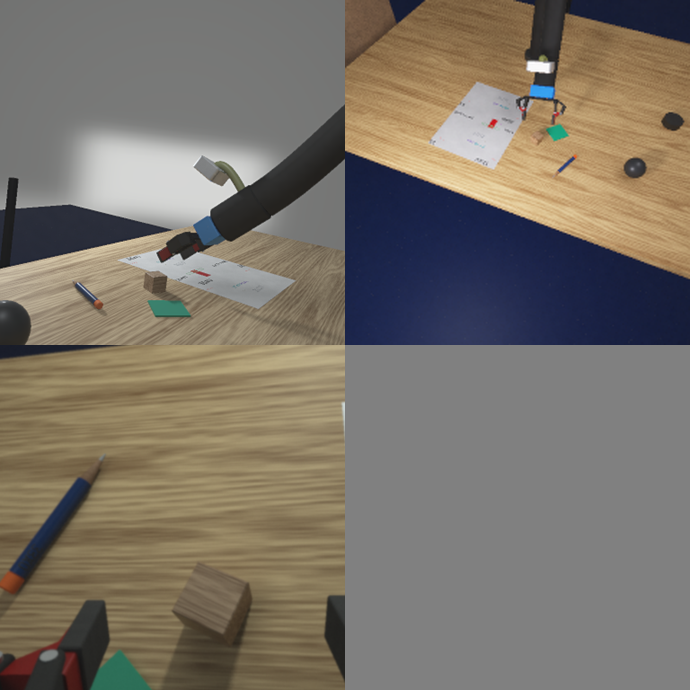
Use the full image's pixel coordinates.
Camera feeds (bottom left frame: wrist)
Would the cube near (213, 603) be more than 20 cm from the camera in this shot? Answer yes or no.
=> no
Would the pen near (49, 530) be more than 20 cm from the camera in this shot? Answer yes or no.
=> yes
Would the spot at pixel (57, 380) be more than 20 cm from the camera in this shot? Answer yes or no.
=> yes
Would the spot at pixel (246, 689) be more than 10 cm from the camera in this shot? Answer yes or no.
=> yes
